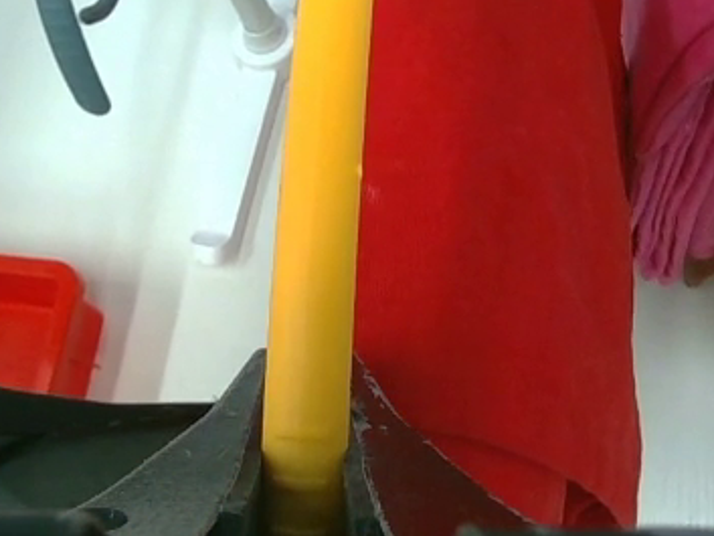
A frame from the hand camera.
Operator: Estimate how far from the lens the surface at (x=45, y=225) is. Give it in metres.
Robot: I'd say 0.63m.
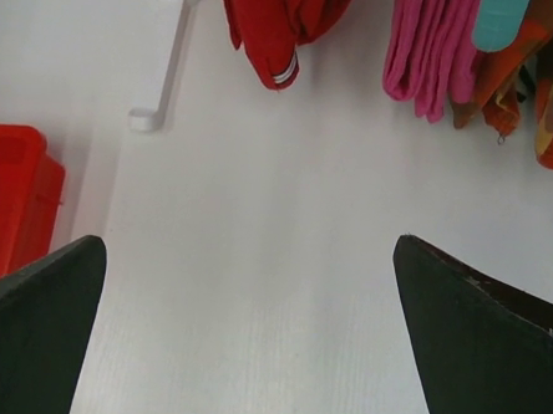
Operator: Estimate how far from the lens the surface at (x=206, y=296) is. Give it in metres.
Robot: I'd say 0.46m.
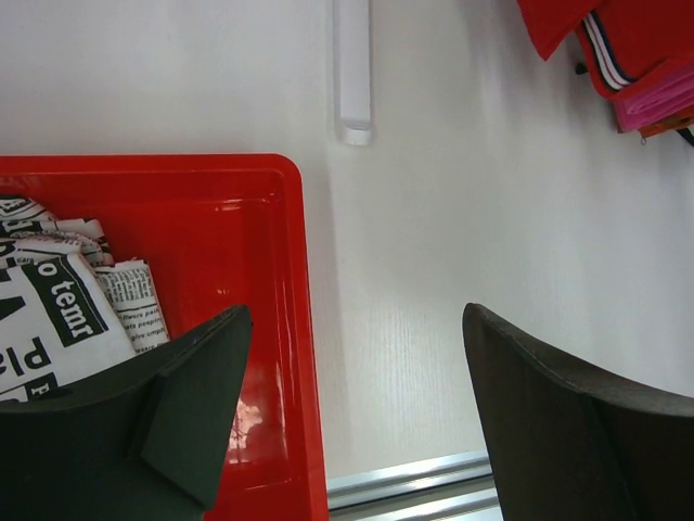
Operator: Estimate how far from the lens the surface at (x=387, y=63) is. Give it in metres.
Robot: I'd say 0.42m.
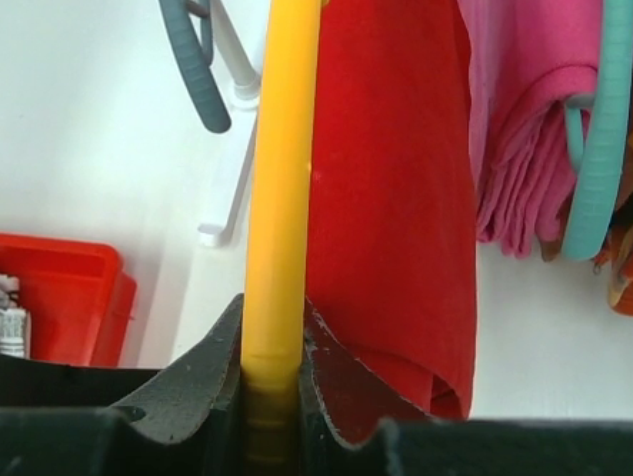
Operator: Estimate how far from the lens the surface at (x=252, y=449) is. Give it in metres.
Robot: I'd say 0.10m.
